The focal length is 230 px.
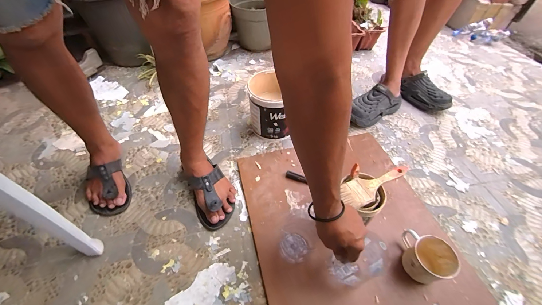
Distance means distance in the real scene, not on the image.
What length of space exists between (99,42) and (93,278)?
40.52 inches

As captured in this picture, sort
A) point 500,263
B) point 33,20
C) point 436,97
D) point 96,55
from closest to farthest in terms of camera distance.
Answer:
point 33,20
point 500,263
point 436,97
point 96,55

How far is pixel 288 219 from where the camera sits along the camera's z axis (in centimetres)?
64.7

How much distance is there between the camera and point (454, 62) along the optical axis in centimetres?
128.6

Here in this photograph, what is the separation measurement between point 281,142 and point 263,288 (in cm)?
46.3

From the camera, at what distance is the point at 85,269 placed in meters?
0.58

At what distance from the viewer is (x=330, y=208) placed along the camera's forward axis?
38.9 centimetres

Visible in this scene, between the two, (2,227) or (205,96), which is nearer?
(205,96)

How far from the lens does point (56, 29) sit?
43.2cm

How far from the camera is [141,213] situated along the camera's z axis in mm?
672

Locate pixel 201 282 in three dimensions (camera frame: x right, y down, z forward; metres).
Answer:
(-0.167, 0.315, 0.561)

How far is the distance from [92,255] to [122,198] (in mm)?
157

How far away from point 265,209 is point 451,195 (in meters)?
0.58

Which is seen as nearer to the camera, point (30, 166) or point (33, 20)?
point (33, 20)

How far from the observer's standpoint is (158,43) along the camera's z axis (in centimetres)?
41.2

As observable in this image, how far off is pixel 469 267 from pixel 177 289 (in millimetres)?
715

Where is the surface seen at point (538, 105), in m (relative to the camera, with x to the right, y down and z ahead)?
(1.260, -0.220, 1.092)

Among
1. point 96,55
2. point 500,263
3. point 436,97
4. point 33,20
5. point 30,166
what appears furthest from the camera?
point 96,55

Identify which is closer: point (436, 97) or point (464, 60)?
point (436, 97)

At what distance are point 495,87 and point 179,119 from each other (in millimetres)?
1511

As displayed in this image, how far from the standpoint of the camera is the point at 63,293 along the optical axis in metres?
0.55

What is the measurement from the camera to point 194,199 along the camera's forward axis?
70.0cm

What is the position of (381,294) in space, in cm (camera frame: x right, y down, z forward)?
(25.3, 32.4, 53.1)
